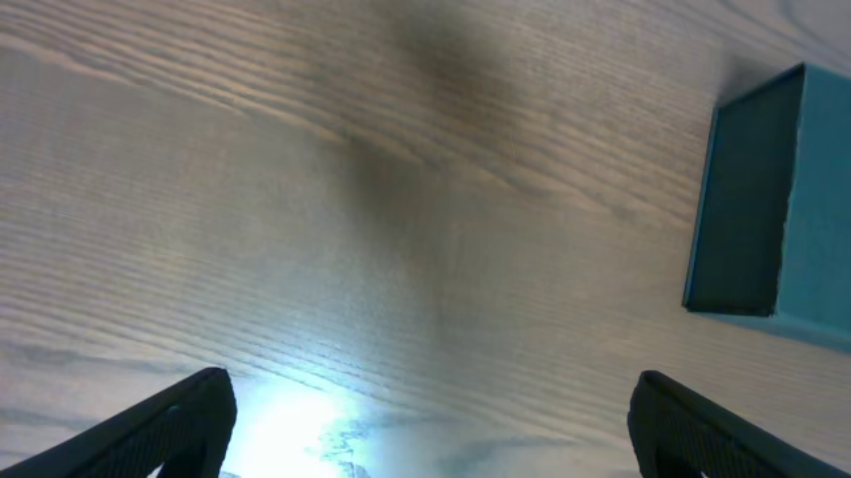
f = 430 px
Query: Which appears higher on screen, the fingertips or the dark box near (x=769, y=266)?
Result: The dark box near (x=769, y=266).
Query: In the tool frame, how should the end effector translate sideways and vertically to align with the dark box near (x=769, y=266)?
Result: 232 mm to the right, 72 mm down.
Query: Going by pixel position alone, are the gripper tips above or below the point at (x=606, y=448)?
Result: Above.
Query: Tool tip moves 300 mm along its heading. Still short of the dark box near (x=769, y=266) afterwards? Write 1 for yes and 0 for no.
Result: 0
